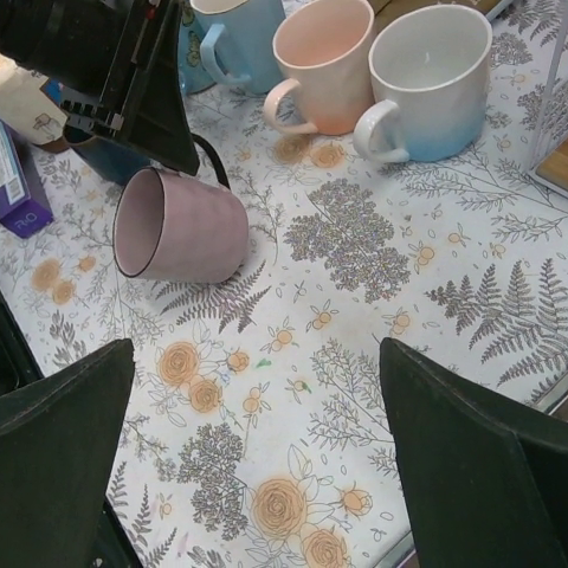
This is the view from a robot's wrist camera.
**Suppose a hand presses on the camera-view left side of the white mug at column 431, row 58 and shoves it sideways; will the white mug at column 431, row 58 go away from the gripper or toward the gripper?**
Away from the gripper

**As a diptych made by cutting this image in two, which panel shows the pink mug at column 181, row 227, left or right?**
Left

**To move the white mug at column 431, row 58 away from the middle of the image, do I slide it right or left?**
Right

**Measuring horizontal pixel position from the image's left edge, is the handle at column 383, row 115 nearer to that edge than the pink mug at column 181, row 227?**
No

